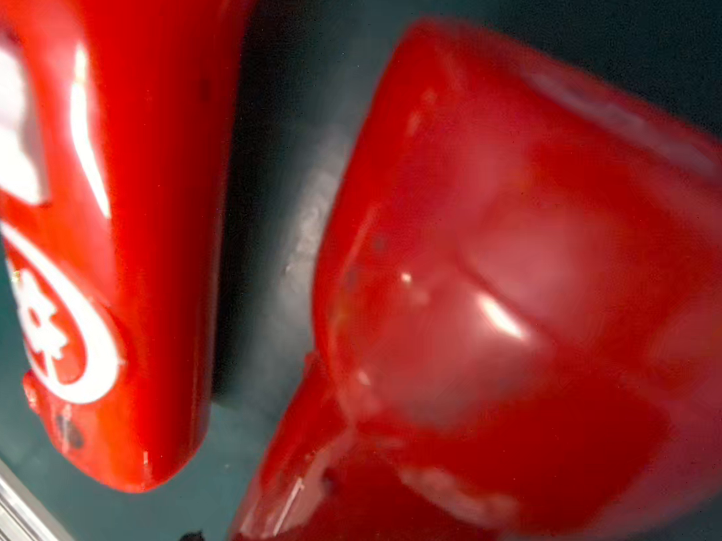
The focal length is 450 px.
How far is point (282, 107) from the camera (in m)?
0.079
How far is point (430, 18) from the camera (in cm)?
6.5
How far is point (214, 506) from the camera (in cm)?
13.3
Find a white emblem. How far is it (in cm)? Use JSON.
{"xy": [47, 340], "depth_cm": 7.4}
